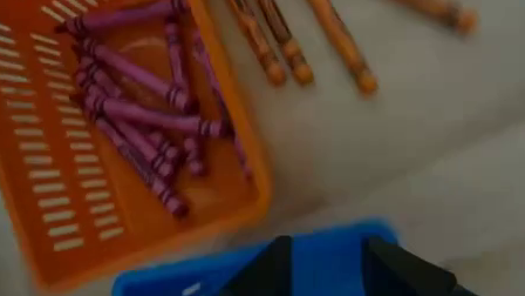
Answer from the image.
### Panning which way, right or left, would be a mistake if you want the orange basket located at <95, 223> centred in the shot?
Right

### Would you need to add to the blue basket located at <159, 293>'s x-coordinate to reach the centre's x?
Yes

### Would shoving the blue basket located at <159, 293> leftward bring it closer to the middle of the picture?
No

